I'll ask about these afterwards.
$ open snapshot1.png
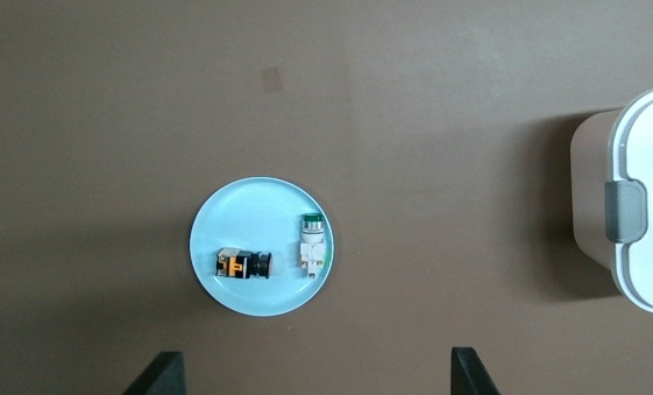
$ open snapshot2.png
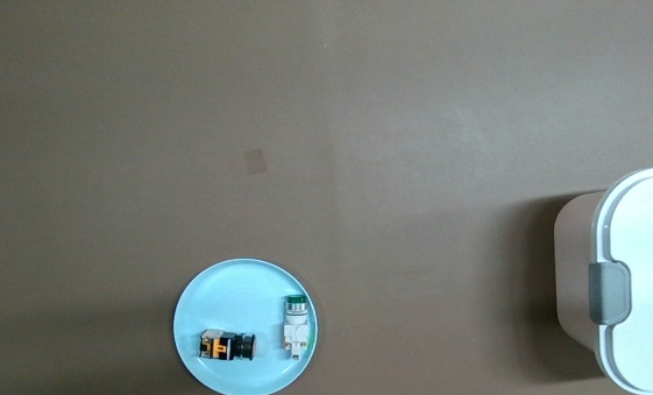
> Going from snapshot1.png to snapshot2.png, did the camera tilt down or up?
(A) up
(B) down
A
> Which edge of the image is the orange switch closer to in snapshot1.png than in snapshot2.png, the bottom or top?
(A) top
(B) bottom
A
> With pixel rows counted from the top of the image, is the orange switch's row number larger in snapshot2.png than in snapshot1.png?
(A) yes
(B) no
A
